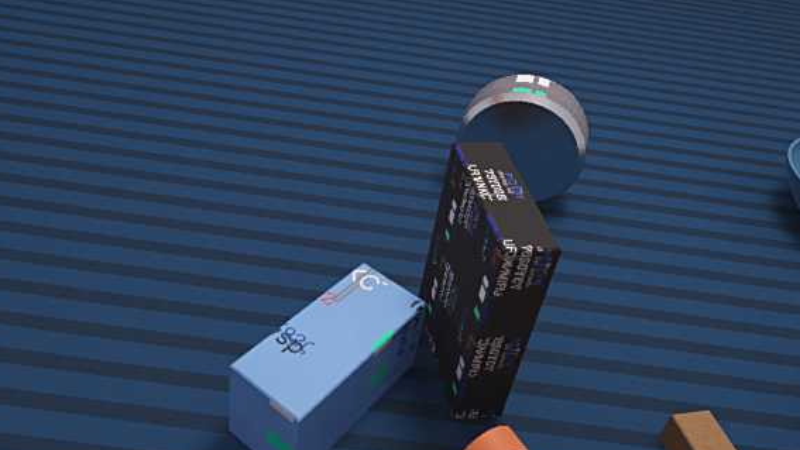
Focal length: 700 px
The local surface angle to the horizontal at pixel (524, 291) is 90°.
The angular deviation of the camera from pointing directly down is 51°.
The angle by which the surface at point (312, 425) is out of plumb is 0°.
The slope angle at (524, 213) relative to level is 0°.
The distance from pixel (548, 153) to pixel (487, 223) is 0.178 metres.
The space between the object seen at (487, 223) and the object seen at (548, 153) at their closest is 0.104 metres.
